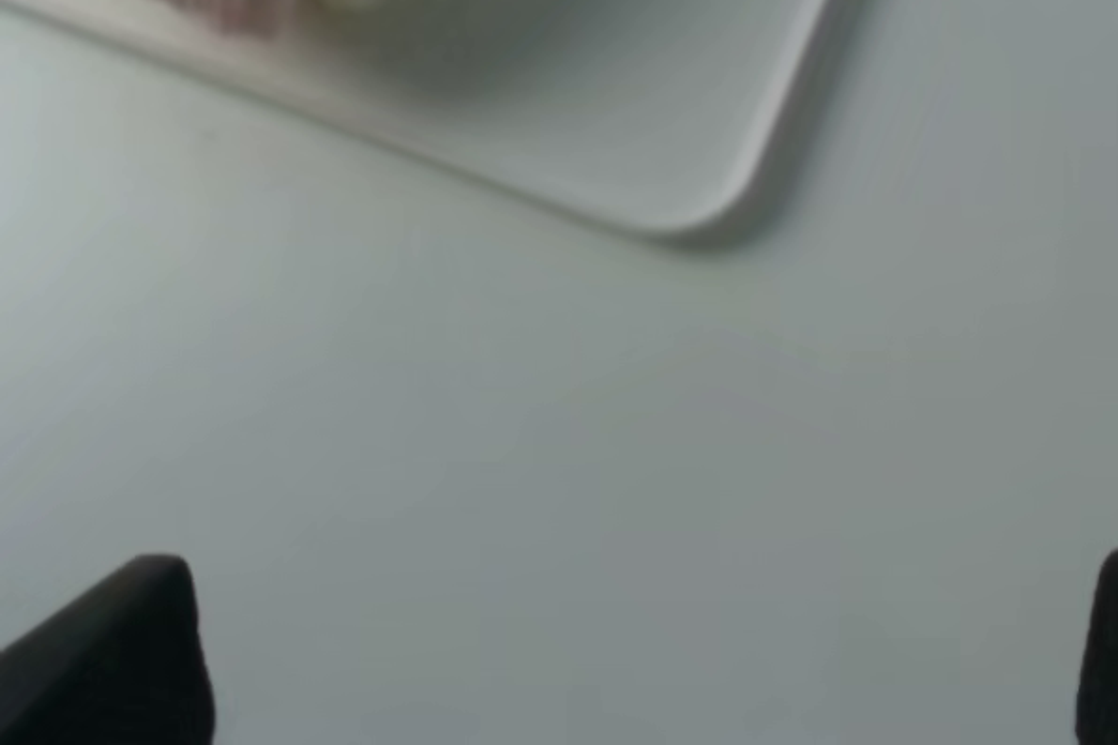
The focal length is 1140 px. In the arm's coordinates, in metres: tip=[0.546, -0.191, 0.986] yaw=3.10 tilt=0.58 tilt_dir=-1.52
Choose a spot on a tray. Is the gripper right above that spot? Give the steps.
Tray: at (589, 40)
Going straight down, the gripper lands at: (634, 533)
Offset right in the image ≈ -0.013 m
Offset up in the image ≈ 0.165 m
Image right, in the arm's axes = (cos(yaw), sin(yaw)) = (cos(3.10), sin(3.10)) = (-0.999, 0.042)
Image up, in the arm's axes = (-sin(yaw), cos(yaw)) = (-0.042, -0.999)
Move = offset right * image right + offset up * image up = -0.013 * (-0.999, 0.042) + 0.165 * (-0.042, -0.999) = (0.006, -0.165) m
New position = tip + move = (0.546, -0.191) + (0.006, -0.165) = (0.552, -0.356) m
Distance to move = sqrt(0.006^2 + (-0.165)^2) = 0.165 m
Lined up (within 0.02 m)? 0.165 >= 0.02, so no
